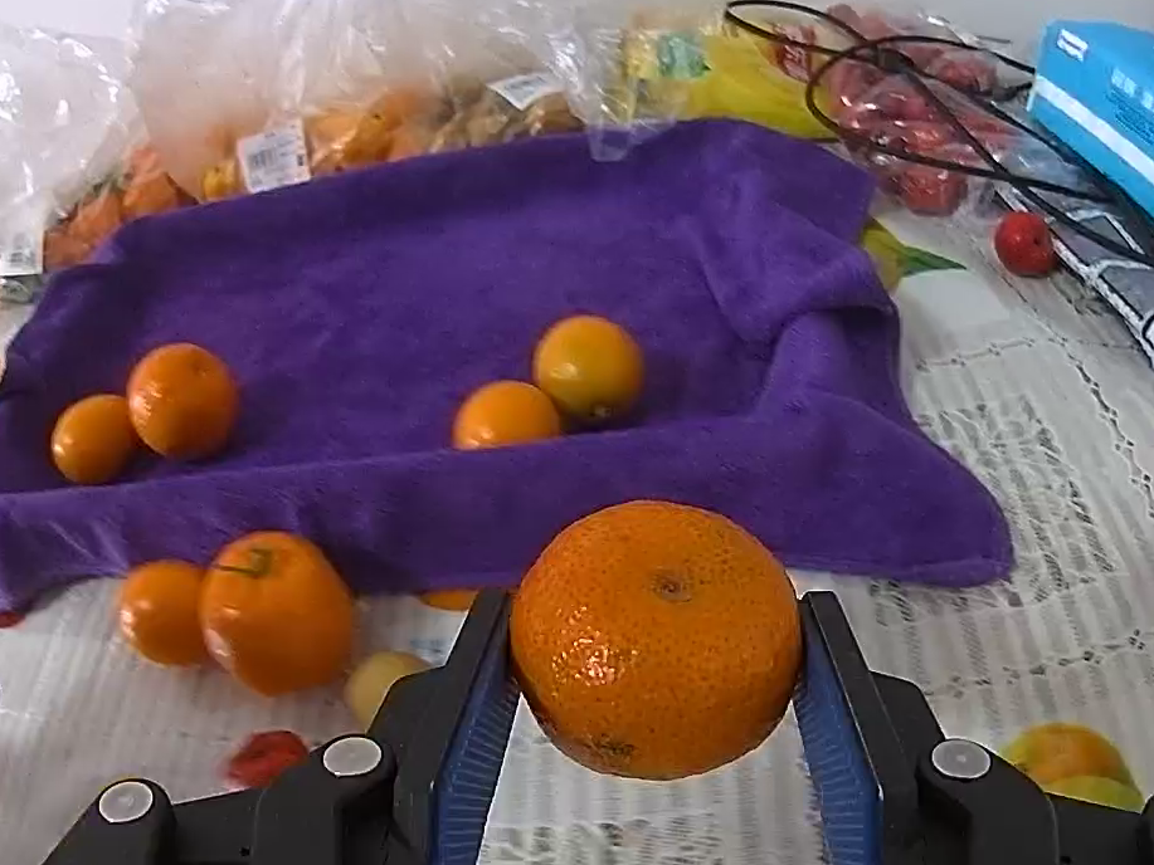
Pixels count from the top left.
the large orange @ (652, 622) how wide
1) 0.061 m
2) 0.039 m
2
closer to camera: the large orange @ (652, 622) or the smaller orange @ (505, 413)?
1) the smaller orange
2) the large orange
2
